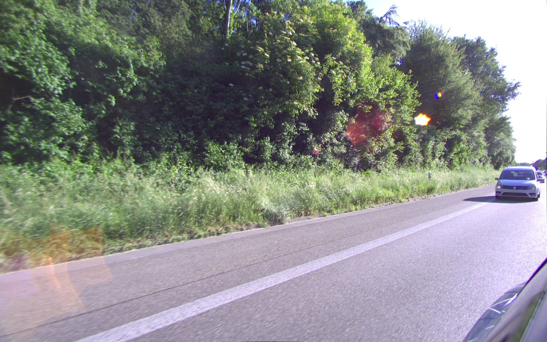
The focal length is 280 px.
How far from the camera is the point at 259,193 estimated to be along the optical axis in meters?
8.08

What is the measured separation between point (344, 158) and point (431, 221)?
32.4 feet

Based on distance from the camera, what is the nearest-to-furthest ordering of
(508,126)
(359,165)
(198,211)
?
(198,211) → (359,165) → (508,126)

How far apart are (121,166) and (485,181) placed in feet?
102

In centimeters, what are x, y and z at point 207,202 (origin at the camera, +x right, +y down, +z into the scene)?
(-151, 81, 682)

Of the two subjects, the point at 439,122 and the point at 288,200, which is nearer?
the point at 288,200

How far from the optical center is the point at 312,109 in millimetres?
14096

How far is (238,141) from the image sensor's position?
12941 millimetres

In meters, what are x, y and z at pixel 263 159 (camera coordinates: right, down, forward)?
(-0.29, -0.36, 13.40)

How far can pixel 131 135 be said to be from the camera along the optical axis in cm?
942

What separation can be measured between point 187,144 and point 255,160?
12.8 feet

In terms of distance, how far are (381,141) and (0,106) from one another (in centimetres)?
2100

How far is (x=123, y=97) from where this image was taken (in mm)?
9308

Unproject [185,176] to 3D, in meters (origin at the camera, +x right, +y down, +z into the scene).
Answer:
(-2.91, 0.29, 9.82)

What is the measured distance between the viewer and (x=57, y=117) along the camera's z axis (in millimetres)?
7811

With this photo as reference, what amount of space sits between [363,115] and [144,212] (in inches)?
696

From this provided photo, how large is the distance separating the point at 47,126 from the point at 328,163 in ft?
39.4

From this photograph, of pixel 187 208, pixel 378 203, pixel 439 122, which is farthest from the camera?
pixel 439 122

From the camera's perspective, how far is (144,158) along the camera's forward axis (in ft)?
31.2

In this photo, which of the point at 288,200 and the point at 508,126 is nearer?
the point at 288,200

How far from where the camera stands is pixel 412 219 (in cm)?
866

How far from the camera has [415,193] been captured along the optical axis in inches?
613

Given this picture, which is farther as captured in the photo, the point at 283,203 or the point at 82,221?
the point at 283,203
